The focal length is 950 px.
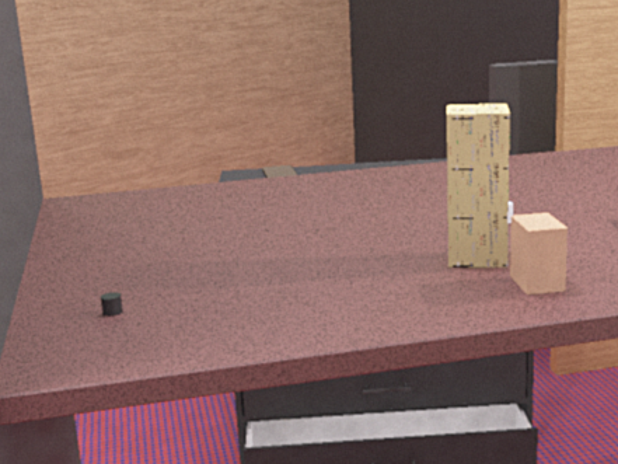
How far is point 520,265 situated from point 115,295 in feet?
1.540

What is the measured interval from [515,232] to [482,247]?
73 mm

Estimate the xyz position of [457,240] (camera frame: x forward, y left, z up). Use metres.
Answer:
(1.185, -0.186, -0.010)

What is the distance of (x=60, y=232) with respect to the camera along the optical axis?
4.785ft

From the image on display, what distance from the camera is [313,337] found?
1000 millimetres

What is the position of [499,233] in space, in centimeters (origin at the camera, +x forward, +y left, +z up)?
(117.4, -23.7, -0.2)

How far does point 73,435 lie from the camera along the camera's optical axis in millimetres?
1733

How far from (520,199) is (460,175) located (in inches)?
14.76

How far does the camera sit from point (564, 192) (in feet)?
5.030

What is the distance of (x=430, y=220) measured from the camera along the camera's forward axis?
1.412 metres

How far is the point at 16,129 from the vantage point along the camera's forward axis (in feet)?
4.540

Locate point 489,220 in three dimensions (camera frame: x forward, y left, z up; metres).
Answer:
(1.172, -0.224, 0.014)

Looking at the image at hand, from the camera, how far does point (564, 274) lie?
1.084m

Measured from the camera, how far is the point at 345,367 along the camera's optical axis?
96.7cm

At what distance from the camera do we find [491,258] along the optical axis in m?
1.185
